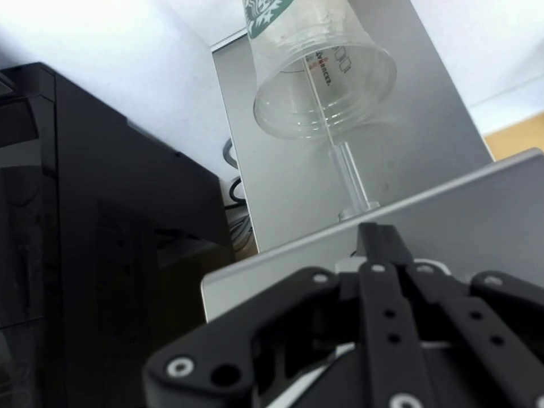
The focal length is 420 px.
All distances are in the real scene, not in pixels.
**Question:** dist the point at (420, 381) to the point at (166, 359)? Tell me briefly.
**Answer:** That's roughly 51 mm.

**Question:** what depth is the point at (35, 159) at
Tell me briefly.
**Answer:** That's 364 mm.

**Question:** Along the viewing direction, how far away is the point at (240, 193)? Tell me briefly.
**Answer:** The camera is 667 mm from the point at (240, 193).

